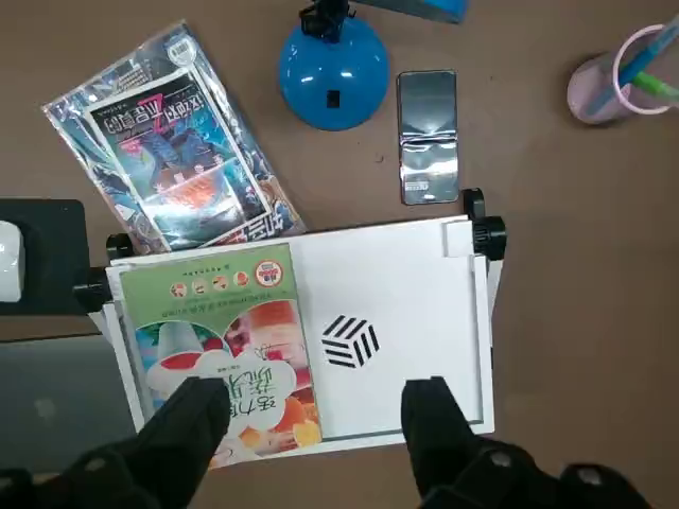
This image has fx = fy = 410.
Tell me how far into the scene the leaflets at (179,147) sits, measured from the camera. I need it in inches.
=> Around 20.2 in.
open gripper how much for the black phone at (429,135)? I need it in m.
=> Around 0.076 m.
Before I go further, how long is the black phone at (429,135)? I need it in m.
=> Around 0.168 m.
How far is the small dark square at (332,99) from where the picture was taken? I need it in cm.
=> Around 49.6 cm.
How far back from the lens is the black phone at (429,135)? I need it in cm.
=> Around 53.3 cm.
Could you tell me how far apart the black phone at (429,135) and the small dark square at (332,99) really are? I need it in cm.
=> Around 13.4 cm.
